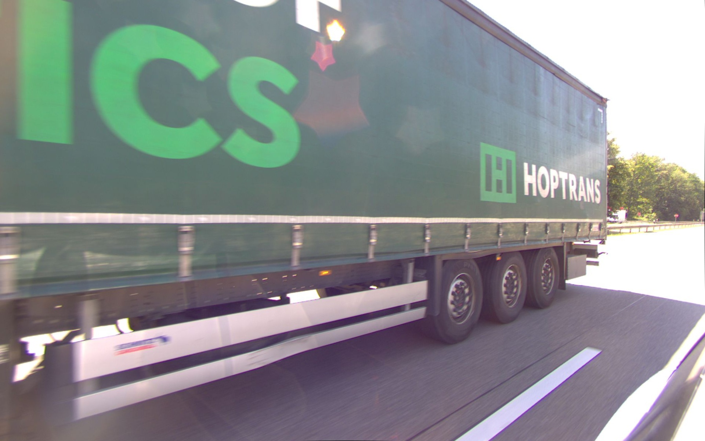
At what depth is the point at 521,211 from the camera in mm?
5140

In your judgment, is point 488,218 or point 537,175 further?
point 537,175

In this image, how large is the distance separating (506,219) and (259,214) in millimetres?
3643

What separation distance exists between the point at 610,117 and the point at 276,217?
8.44 meters

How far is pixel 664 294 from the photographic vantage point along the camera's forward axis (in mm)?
6909

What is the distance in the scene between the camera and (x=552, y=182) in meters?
5.86

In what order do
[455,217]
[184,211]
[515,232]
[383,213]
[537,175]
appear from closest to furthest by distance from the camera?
1. [184,211]
2. [383,213]
3. [455,217]
4. [515,232]
5. [537,175]

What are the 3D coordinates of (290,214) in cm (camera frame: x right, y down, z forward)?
(-40, -1, 256)

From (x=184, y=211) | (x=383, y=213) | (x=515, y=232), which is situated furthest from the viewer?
(x=515, y=232)

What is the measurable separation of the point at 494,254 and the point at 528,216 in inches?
28.9

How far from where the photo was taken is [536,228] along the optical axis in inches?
215

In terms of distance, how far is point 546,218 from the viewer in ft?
18.7

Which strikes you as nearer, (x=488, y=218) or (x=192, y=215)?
(x=192, y=215)

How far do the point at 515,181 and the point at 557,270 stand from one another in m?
2.25

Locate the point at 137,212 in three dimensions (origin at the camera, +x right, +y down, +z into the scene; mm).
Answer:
(-1114, -17, 1928)

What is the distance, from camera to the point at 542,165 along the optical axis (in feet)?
18.5

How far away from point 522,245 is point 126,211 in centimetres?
493

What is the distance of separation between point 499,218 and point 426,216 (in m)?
1.66

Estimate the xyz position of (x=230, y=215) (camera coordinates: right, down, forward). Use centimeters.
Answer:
(-74, -1, 229)

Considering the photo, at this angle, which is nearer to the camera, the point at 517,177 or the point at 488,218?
the point at 488,218

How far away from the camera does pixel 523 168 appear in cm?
513

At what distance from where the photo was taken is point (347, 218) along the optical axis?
9.58 ft

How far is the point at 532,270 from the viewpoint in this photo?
5868 mm
